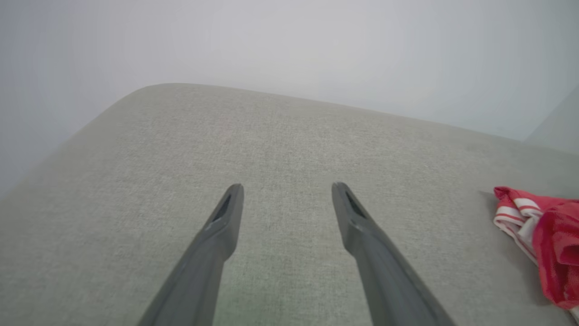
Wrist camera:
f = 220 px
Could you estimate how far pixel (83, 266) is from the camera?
About 0.153 m.
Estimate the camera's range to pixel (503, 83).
About 0.530 m.
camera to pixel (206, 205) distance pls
About 0.199 m.
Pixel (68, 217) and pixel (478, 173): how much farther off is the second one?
About 0.092 m.
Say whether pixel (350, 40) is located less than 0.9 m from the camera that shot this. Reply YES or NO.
YES.
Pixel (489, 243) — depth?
About 0.197 m.
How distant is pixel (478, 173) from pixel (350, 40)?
About 0.358 m.
